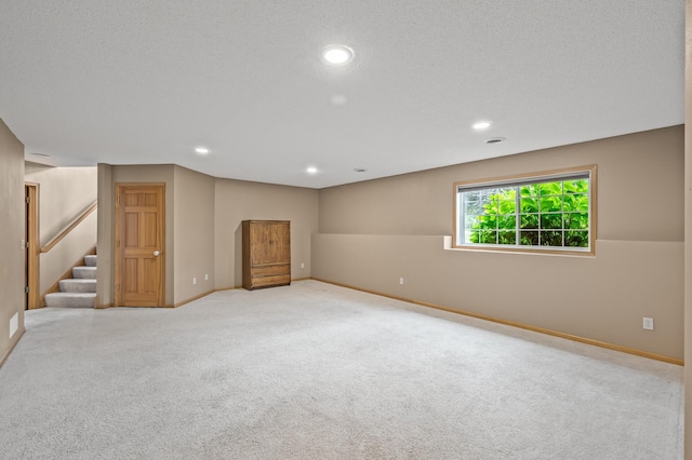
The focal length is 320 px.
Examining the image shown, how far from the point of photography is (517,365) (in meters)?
2.91

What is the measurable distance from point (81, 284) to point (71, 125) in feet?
11.0

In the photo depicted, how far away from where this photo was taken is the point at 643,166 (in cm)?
326

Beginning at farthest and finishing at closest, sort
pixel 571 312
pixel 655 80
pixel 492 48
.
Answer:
pixel 571 312
pixel 655 80
pixel 492 48

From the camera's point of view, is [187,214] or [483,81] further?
[187,214]

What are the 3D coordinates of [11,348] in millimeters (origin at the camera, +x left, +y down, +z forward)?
(3341, 1182, 3240)

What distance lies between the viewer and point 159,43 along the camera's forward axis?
175cm

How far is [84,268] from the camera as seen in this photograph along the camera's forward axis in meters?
5.63

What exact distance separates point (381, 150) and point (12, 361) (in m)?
4.31

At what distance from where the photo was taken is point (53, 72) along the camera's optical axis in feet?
6.78

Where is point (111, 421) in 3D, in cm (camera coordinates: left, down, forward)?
(147, 121, 204)

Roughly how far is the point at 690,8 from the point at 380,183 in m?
5.59

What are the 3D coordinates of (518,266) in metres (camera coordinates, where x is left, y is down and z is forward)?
(-2.18, 0.46, 4.10)

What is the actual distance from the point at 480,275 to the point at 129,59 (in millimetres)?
4383

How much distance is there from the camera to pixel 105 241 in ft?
16.3

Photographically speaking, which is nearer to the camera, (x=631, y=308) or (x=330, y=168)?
(x=631, y=308)

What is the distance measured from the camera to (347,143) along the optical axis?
3783mm

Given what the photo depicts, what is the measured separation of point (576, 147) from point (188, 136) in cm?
437

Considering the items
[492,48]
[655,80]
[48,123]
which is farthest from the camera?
[48,123]

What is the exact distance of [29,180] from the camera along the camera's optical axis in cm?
498

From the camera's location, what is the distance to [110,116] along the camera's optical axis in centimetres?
287

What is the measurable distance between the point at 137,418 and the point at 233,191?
5.06 m
